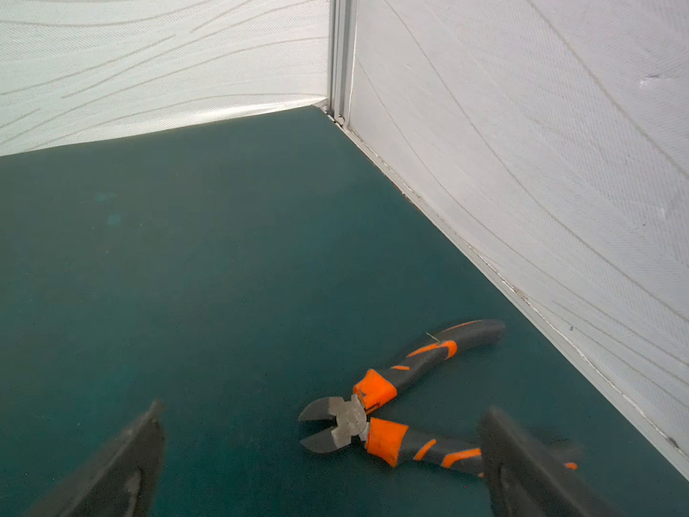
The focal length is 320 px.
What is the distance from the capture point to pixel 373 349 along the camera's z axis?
0.793ft

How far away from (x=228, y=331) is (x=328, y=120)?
34.7 cm

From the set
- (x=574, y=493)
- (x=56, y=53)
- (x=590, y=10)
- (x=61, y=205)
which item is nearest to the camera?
(x=574, y=493)

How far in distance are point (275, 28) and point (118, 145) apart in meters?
0.265

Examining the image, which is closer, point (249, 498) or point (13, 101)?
point (249, 498)

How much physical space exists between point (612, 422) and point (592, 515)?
0.660 ft

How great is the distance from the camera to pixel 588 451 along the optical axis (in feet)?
0.691

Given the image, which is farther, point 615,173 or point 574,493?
point 615,173

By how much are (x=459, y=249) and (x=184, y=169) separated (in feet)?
1.055

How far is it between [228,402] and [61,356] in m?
0.127

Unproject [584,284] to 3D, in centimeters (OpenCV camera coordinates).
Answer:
(20.0, 1.9, 28.9)

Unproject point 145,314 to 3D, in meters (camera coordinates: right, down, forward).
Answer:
(-0.156, 0.041, 0.244)

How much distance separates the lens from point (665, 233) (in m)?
0.229

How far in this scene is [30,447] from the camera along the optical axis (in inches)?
7.12

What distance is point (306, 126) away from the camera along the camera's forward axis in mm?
462

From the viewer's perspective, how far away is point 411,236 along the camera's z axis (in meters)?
0.325

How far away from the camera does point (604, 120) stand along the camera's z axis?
23.9 centimetres

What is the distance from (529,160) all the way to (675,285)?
129mm

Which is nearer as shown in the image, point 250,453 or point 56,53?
point 250,453

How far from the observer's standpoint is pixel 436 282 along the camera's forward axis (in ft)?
0.947

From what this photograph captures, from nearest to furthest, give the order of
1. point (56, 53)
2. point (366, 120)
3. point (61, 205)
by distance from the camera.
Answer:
point (61, 205) → point (56, 53) → point (366, 120)

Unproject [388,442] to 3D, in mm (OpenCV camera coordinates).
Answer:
(24, 95, 186)

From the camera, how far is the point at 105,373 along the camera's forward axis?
0.212 meters
